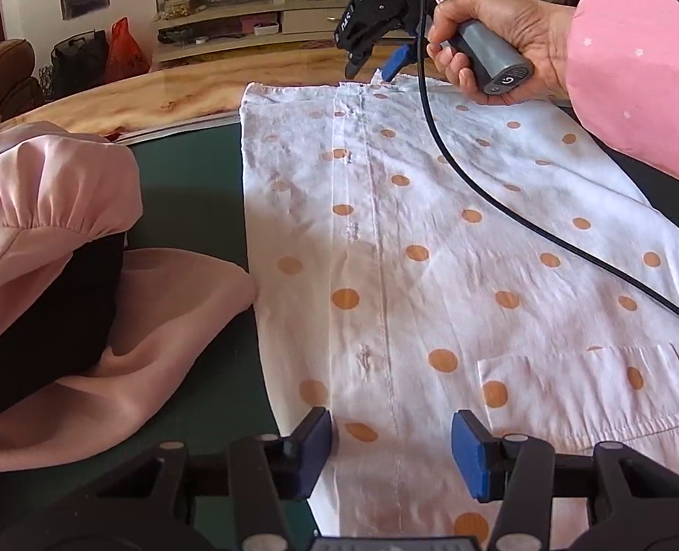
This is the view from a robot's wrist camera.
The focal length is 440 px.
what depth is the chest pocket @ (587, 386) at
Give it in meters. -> 0.175
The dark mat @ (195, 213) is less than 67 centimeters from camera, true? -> yep
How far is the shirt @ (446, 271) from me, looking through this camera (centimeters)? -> 22.9
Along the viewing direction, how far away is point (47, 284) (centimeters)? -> 16.2
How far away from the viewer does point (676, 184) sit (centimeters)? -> 34.9
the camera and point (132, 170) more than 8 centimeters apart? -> yep
